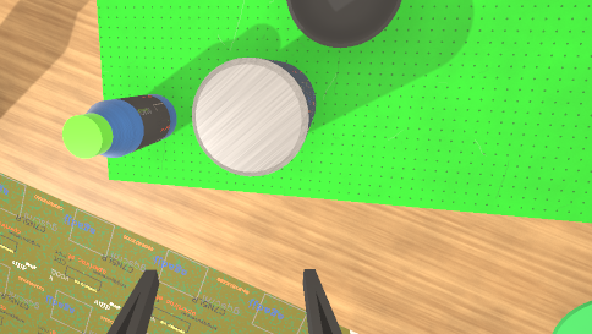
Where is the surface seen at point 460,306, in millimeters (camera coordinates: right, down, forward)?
(148, 127, 362)

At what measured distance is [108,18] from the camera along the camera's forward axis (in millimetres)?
322

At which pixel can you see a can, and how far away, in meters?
(253, 115), 0.222 meters

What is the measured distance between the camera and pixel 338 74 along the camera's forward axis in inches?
12.51

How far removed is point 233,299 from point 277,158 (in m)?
1.285

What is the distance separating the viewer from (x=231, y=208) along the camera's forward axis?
0.359 m

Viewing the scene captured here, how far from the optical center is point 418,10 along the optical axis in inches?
11.82

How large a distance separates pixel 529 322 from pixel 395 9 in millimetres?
298

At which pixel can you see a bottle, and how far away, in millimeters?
(120, 126), 255 millimeters

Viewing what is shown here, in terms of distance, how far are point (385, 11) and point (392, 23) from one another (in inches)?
0.81

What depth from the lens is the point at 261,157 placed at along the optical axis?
22.8 centimetres

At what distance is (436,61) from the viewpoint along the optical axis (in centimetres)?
30.9

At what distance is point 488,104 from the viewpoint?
0.314 m

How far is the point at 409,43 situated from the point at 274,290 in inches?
10.25

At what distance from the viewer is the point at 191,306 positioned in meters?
1.417

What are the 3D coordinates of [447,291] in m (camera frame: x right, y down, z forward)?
(0.136, 0.113, 0.359)
